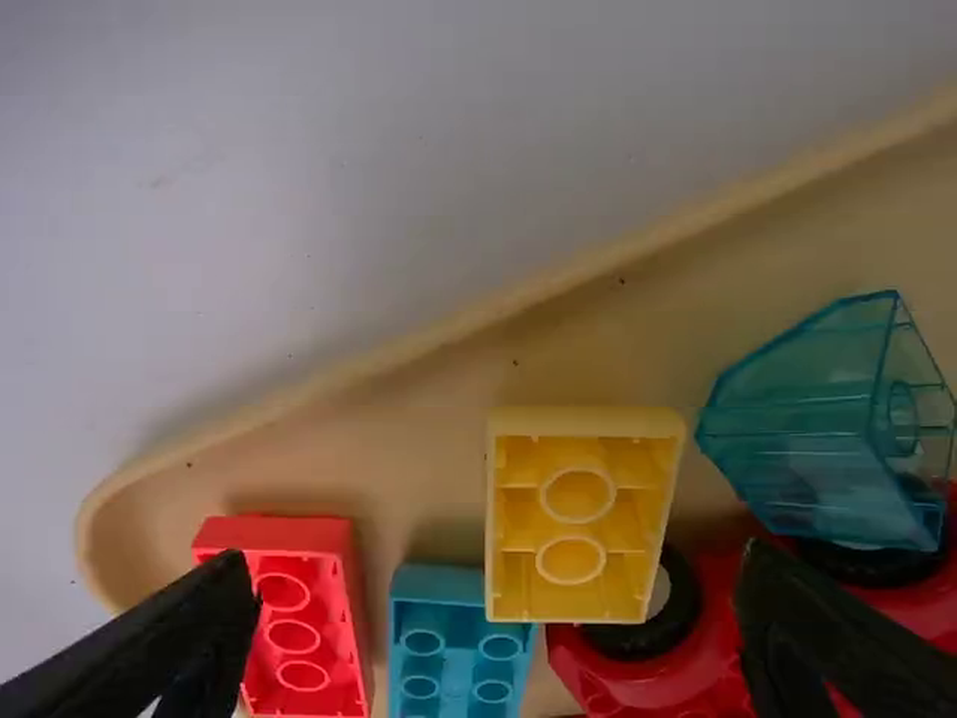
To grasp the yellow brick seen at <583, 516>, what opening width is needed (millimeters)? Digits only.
32
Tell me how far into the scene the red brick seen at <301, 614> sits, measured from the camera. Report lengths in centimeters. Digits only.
13.6
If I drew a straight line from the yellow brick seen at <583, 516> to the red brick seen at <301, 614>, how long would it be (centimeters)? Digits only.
7.5
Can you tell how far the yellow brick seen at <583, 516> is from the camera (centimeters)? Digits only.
10.5
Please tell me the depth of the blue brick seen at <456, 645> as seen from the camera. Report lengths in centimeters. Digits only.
12.8
